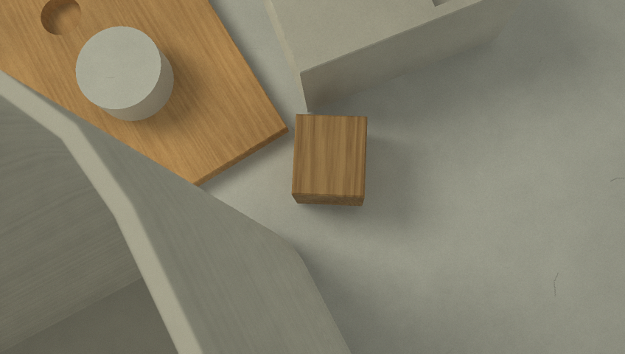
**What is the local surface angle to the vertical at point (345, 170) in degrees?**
Approx. 90 degrees

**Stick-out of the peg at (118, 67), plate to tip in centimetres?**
Approx. 2.0 centimetres

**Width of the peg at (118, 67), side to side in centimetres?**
Approx. 3.8 centimetres

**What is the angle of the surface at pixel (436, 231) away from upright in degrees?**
Approx. 90 degrees

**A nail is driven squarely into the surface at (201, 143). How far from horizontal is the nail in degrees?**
Approx. 90 degrees

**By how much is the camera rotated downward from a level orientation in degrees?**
Approx. 80 degrees

